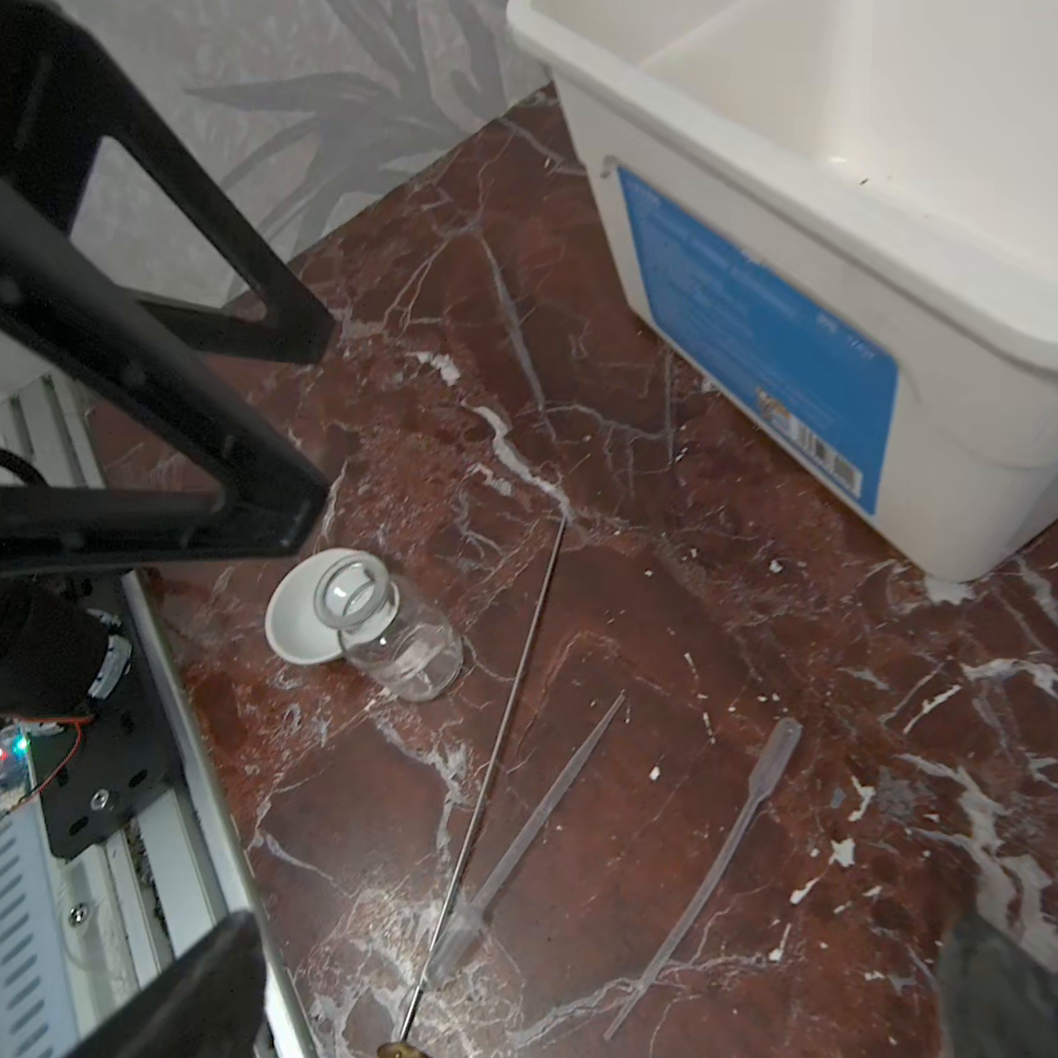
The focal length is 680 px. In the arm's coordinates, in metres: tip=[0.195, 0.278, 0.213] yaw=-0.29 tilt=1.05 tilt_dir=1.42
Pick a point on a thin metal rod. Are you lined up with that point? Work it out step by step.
Thin metal rod: pixel (561, 519)
Going straight down, the gripper lands at: (709, 986)
Gap right in the picture ≈ -0.061 m
Gap up in the picture ≈ 0.216 m
Picture right, in the arm's axes = (cos(yaw), sin(yaw)) = (cos(-0.29), sin(-0.29)) = (0.958, -0.286)
Picture up, in the arm's axes = (-sin(yaw), cos(yaw)) = (0.286, 0.958)
Move = gap right × picture right + gap up × picture up = -0.061 × (0.958, -0.286) + 0.216 × (0.286, 0.958) = (0.003, 0.224) m
Goal = tip + move = (0.195, 0.278) + (0.003, 0.224) = (0.198, 0.502) m
Distance to move = √(0.003² + 0.224²) = 0.224 m
Lined up (within 0.02 m)? 0.224 ≥ 0.02, so no
